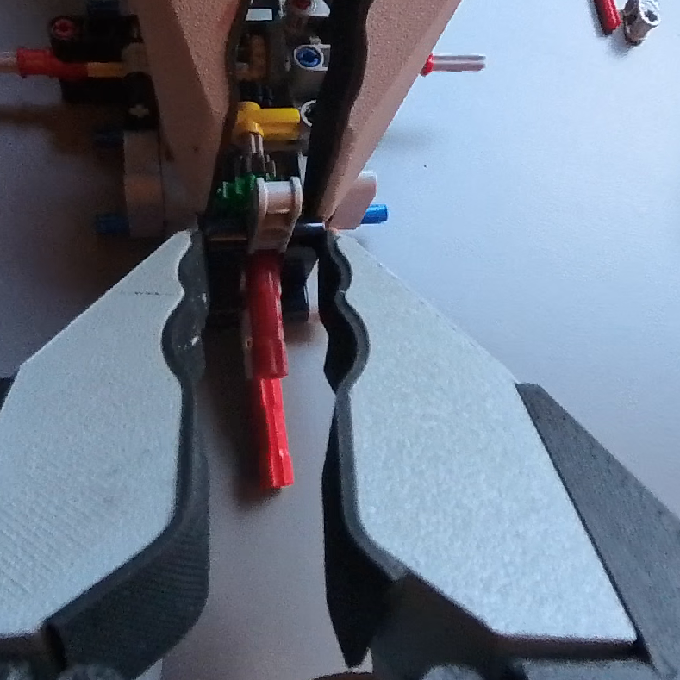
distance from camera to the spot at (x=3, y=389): 3.5 in
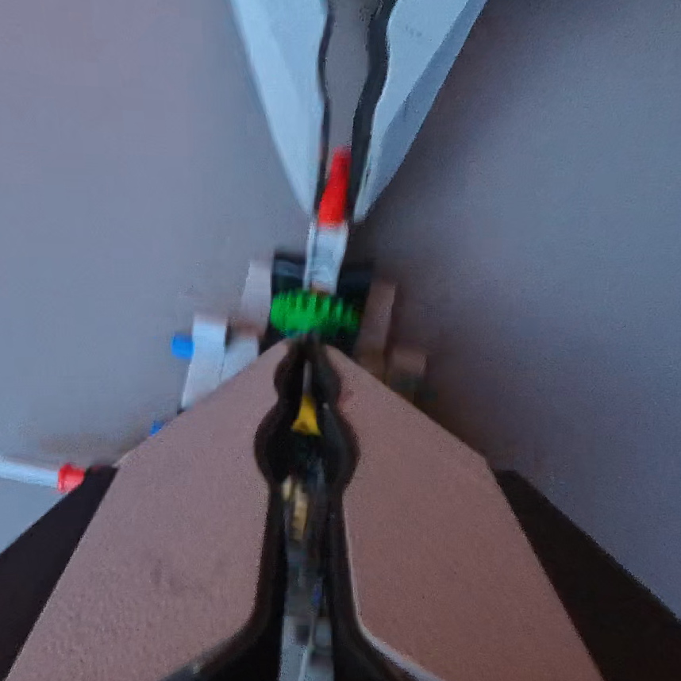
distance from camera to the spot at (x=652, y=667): 2.6 in
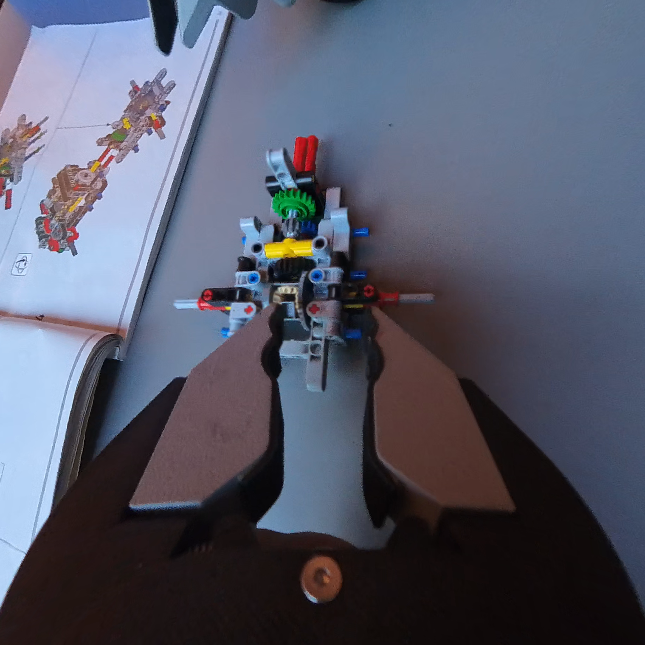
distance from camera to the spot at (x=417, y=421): 3.1 in
